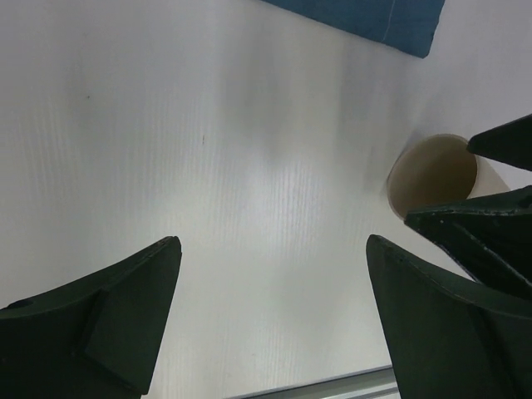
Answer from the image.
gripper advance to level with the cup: 13 cm.
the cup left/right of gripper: Right.
